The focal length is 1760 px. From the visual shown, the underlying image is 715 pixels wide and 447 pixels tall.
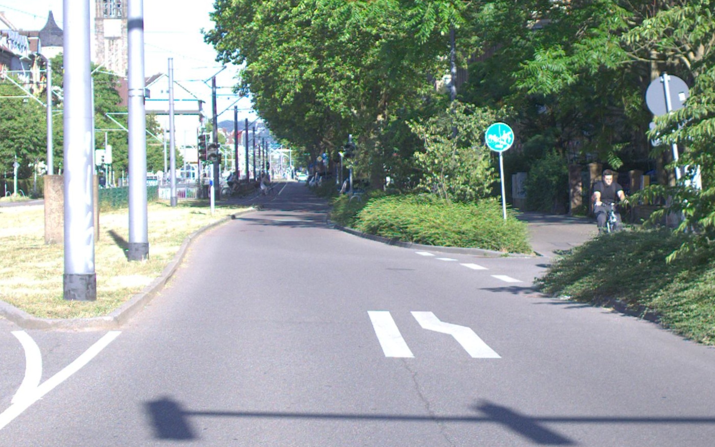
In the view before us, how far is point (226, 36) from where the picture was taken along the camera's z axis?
7617cm

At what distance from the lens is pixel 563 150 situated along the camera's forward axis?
6431 centimetres

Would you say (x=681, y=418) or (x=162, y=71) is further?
(x=162, y=71)

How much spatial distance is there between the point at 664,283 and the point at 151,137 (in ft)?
39.3

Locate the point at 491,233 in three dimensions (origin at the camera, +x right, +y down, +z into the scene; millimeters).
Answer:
(2764, 211, 36312)

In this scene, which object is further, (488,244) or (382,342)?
(488,244)

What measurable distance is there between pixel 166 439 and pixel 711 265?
992 centimetres

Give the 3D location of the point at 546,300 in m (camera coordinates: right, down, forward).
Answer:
(2.45, 0.99, 22.85)

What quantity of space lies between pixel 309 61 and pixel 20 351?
191 feet

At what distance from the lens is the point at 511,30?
4223 centimetres

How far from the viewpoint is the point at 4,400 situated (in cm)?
1230

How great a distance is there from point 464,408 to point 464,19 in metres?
35.4

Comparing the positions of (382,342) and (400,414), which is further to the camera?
(382,342)

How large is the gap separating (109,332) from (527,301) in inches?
270

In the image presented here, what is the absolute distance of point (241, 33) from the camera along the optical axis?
7361 cm

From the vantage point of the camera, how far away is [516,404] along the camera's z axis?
12.4m

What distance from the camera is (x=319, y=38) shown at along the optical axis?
2809 inches

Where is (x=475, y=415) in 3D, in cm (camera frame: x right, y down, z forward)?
(80, 128, 1187)

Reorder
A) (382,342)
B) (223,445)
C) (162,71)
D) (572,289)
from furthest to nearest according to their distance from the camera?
(162,71) > (572,289) > (382,342) > (223,445)

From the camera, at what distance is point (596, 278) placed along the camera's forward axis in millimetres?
23379

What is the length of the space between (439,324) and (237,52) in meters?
59.9

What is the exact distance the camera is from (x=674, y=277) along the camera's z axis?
1982 centimetres

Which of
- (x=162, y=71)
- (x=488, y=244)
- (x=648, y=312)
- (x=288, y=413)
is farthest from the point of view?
(x=488, y=244)
